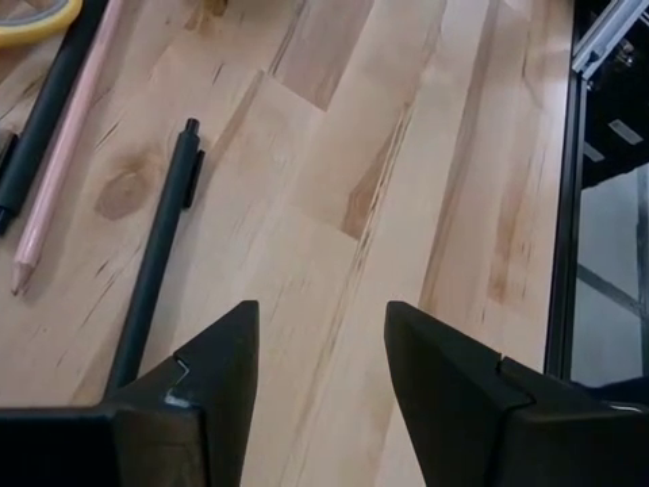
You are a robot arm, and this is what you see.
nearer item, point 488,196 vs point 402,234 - Point 402,234.
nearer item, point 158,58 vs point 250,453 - Point 250,453.
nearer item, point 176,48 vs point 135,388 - Point 135,388.
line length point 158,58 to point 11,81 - 3 inches.
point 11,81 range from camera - 7 inches.
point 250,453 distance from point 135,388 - 5 inches.
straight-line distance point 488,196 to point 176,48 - 8 inches.
